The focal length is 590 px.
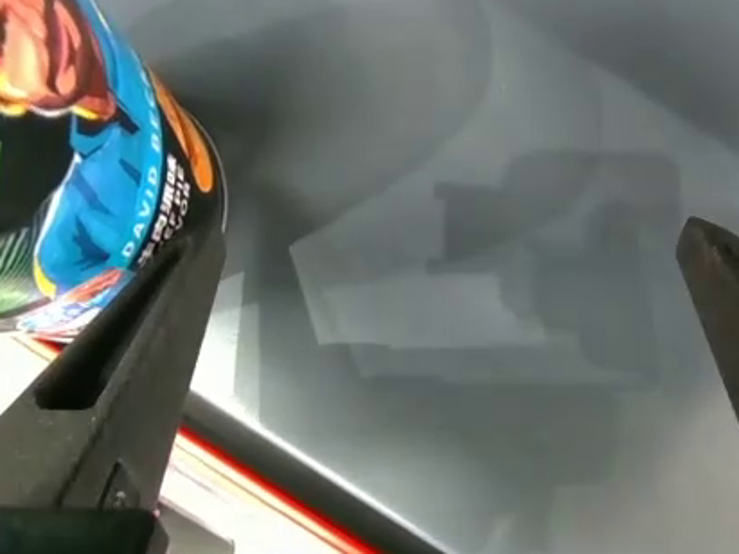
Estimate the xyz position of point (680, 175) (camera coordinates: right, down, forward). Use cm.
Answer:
(9.0, -2.9, 16.4)

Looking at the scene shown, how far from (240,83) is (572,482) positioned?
0.447 ft

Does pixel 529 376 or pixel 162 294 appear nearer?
pixel 162 294

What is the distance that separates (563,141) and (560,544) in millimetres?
106

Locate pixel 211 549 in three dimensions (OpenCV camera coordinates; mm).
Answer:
(-38, 66, 146)

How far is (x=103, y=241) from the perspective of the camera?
10.3cm

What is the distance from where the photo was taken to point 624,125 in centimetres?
16.5

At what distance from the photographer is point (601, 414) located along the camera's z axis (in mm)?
151

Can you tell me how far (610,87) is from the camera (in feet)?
0.547

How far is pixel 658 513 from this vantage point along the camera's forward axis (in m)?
0.147

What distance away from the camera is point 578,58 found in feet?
0.549

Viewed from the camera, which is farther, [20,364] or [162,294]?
[20,364]

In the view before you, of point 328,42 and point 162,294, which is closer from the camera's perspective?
point 162,294

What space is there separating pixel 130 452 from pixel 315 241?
78 mm

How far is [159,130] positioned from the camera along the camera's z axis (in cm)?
10.8

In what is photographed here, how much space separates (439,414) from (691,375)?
70 millimetres

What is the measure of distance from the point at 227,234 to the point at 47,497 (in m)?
0.092

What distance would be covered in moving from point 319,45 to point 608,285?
10.4 centimetres

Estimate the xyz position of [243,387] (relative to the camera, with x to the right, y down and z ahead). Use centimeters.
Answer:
(-3.0, 2.7, 14.7)

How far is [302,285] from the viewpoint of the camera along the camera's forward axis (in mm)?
152

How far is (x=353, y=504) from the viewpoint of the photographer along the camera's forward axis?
0.144m
